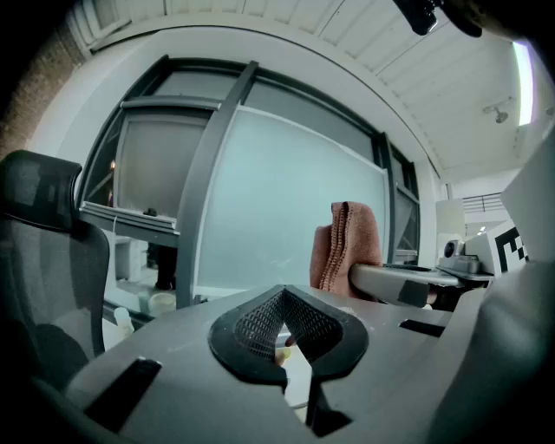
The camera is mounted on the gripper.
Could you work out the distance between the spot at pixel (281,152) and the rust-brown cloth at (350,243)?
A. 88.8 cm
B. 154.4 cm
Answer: A
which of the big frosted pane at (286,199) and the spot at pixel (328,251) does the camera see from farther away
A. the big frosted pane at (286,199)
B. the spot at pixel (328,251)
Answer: A
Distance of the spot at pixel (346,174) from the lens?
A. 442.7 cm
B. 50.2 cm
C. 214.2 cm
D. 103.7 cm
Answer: D
